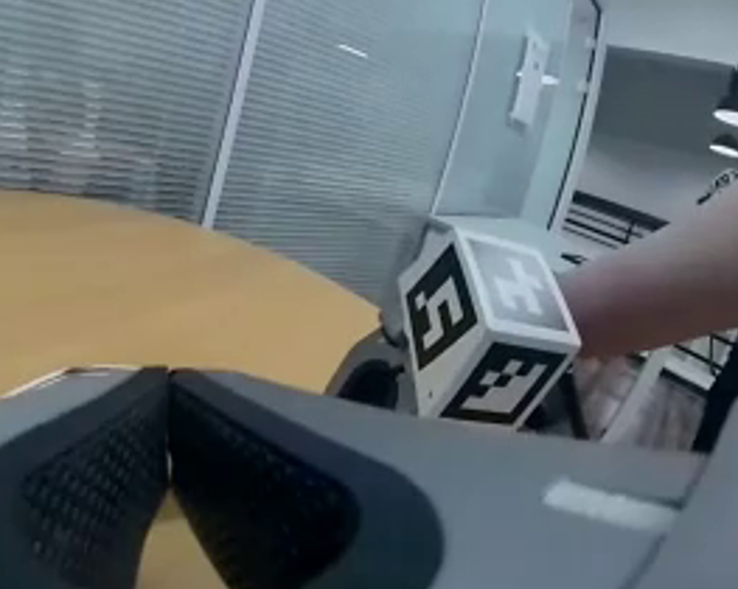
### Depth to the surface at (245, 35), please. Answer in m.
0.873 m

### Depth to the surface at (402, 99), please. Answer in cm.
143.2 cm

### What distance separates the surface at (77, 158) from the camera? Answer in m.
0.721 m

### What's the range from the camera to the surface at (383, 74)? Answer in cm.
130.4 cm

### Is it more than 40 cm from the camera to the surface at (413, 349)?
No

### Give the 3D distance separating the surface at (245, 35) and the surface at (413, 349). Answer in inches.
36.9 in

